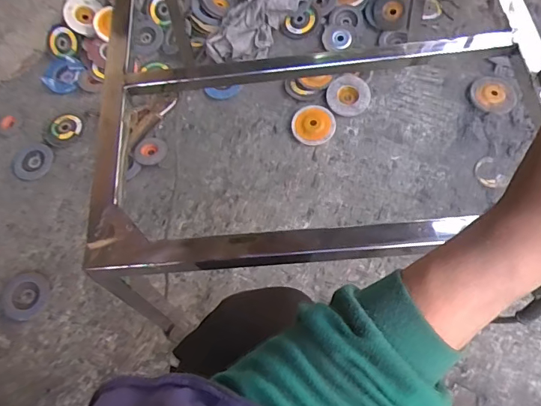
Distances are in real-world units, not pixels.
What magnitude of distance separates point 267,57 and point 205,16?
0.202 m

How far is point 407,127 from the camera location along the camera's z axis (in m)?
0.955

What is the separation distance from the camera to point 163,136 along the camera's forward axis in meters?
1.002

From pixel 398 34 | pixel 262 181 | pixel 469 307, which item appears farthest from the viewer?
pixel 398 34

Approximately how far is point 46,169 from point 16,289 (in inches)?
11.40

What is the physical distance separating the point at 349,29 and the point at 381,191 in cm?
44.0

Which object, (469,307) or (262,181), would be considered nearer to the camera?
(469,307)

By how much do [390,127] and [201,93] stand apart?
0.450 metres

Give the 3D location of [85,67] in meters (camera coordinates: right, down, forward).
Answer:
(-0.474, -0.346, 1.112)

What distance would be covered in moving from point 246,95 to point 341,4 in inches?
13.49

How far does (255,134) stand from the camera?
98.7 centimetres

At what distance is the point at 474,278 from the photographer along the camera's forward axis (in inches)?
9.15

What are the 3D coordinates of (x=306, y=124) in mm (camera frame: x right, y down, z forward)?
(81, -174, 965)

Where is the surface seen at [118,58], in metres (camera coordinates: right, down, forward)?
(-0.169, -0.159, 0.480)

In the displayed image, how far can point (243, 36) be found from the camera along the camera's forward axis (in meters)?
1.029

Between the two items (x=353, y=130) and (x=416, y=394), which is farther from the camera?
(x=353, y=130)

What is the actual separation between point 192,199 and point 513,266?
0.765 meters

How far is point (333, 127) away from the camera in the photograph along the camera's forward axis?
38.16 inches

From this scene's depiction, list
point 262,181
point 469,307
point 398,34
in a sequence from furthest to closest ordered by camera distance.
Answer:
point 398,34 > point 262,181 > point 469,307

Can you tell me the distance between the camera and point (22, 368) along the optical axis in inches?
32.23

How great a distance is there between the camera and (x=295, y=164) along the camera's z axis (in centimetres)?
95.0

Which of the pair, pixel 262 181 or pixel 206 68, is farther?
pixel 206 68

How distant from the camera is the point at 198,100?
1.038 metres
